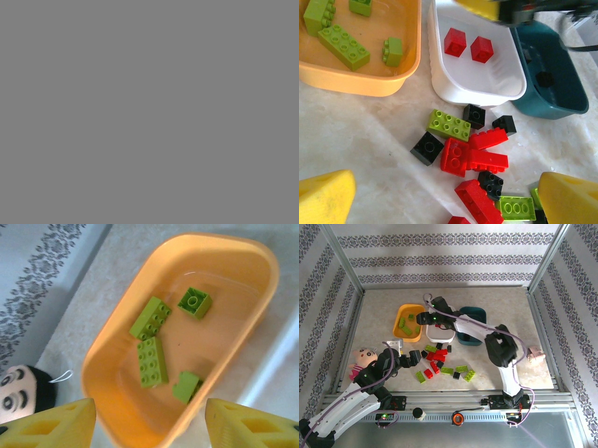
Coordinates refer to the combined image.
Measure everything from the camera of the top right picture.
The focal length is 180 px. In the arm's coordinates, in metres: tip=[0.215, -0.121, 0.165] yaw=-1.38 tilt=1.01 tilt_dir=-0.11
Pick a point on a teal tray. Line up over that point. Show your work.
Teal tray: at (561, 100)
Where the gripper would land: (391, 196)
Error right in the picture ≈ 0.351 m
Error up in the picture ≈ 0.213 m
Picture right, in the arm's axes = (cos(yaw), sin(yaw)) = (cos(-1.38), sin(-1.38)) = (0.190, -0.982)
Picture up, in the arm's axes = (-sin(yaw), cos(yaw)) = (0.982, 0.190)
Move = error right × picture right + error up × picture up = 0.351 × (0.190, -0.982) + 0.213 × (0.982, 0.190) = (0.276, -0.304) m
Goal = tip + move = (0.215, -0.121) + (0.276, -0.304) = (0.491, -0.425) m
Distance to move = √(0.276² + (-0.304)²) = 0.411 m
Already lined up (within 0.02 m)? 0.411 ≥ 0.02, so no
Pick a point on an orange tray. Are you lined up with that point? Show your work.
Orange tray: at (369, 86)
Where the gripper would land: (391, 196)
Error right in the picture ≈ -0.050 m
Error up in the picture ≈ 0.119 m
Picture right, in the arm's axes = (cos(yaw), sin(yaw)) = (cos(-1.38), sin(-1.38)) = (0.190, -0.982)
Picture up, in the arm's axes = (-sin(yaw), cos(yaw)) = (0.982, 0.190)
Move = error right × picture right + error up × picture up = -0.050 × (0.190, -0.982) + 0.119 × (0.982, 0.190) = (0.107, 0.072) m
Goal = tip + move = (0.215, -0.121) + (0.107, 0.072) = (0.322, -0.049) m
Distance to move = √(0.107² + 0.072²) = 0.129 m
Lined up (within 0.02 m)? 0.129 ≥ 0.02, so no
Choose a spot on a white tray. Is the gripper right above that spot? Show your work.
White tray: at (439, 79)
Where the gripper would land: (391, 196)
Error right in the picture ≈ 0.040 m
Error up in the picture ≈ 0.157 m
Picture right, in the arm's axes = (cos(yaw), sin(yaw)) = (cos(-1.38), sin(-1.38)) = (0.190, -0.982)
Picture up, in the arm's axes = (-sin(yaw), cos(yaw)) = (0.982, 0.190)
Move = error right × picture right + error up × picture up = 0.040 × (0.190, -0.982) + 0.157 × (0.982, 0.190) = (0.162, -0.009) m
Goal = tip + move = (0.215, -0.121) + (0.162, -0.009) = (0.377, -0.130) m
Distance to move = √(0.162² + (-0.009)²) = 0.162 m
Lined up (within 0.02 m)? 0.162 ≥ 0.02, so no
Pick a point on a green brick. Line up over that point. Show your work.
Green brick: at (449, 125)
Where the gripper would land: (391, 196)
Error right in the picture ≈ 0.067 m
Error up in the picture ≈ 0.098 m
Picture right, in the arm's axes = (cos(yaw), sin(yaw)) = (cos(-1.38), sin(-1.38)) = (0.190, -0.982)
Picture up, in the arm's axes = (-sin(yaw), cos(yaw)) = (0.982, 0.190)
Move = error right × picture right + error up × picture up = 0.067 × (0.190, -0.982) + 0.098 × (0.982, 0.190) = (0.109, -0.047) m
Goal = tip + move = (0.215, -0.121) + (0.109, -0.047) = (0.324, -0.168) m
Distance to move = √(0.109² + (-0.047)²) = 0.119 m
Already lined up (within 0.02 m)? 0.119 ≥ 0.02, so no
